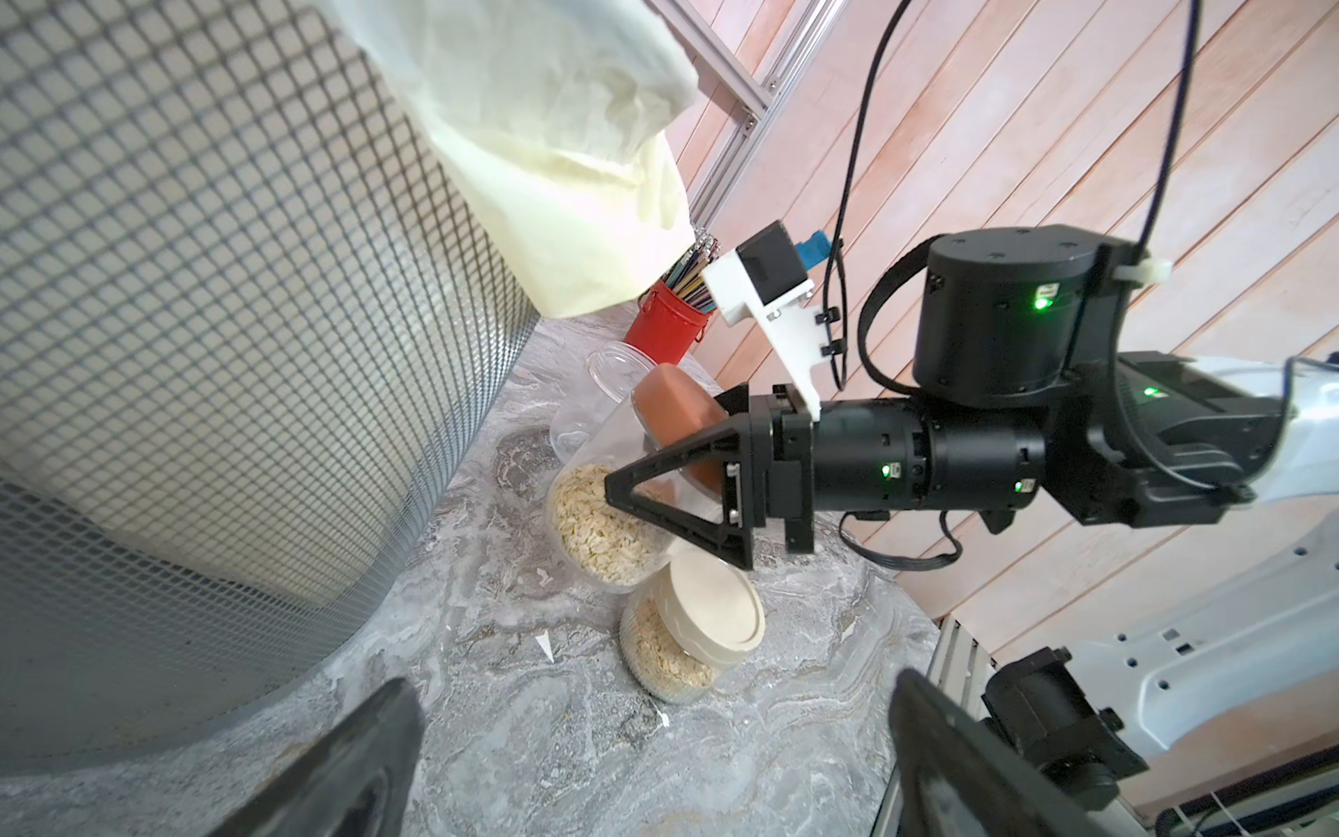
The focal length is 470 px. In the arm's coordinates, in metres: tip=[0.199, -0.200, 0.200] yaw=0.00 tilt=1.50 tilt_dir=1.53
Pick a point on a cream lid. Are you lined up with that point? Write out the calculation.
Cream lid: pixel (708, 602)
Spot straight below the gripper: below the image
Error right in the image ≈ 0.105 m
Error up in the image ≈ 0.147 m
Image right, in the arm's axes = (cos(yaw), sin(yaw)) = (cos(0.00), sin(0.00)) = (1.000, 0.000)
Image up, in the arm's axes = (-sin(yaw), cos(yaw)) = (0.000, 1.000)
Move = error right × image right + error up × image up = 0.105 × (1.000, 0.000) + 0.147 × (0.000, 1.000) = (0.105, 0.147) m
Goal = tip + move = (0.199, -0.200) + (0.105, 0.147) = (0.304, -0.053) m
Length of the move = √(0.105² + 0.147²) = 0.181 m
Lined up (within 0.02 m)? 0.181 ≥ 0.02, so no
